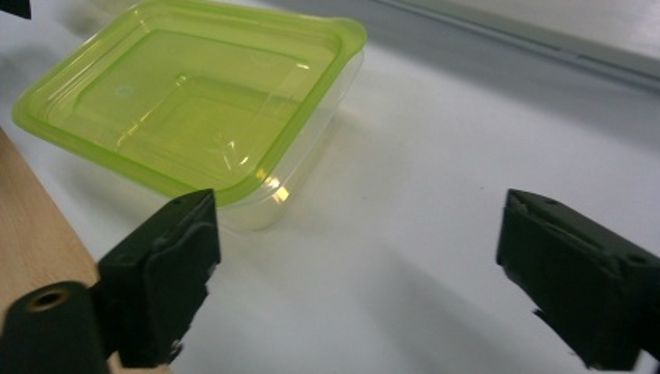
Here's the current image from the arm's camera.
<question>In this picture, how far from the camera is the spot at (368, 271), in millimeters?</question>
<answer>The depth is 147 millimeters.</answer>
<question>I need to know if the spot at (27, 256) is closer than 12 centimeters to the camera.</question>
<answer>no</answer>
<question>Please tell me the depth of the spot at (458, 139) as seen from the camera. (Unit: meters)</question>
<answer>Looks like 0.176 meters.</answer>
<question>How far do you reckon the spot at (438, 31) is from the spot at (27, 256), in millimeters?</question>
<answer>Just about 277 millimeters.</answer>
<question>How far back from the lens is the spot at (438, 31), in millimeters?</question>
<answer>Estimated at 222 millimeters.</answer>
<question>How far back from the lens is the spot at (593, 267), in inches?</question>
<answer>Its depth is about 2.4 inches.</answer>
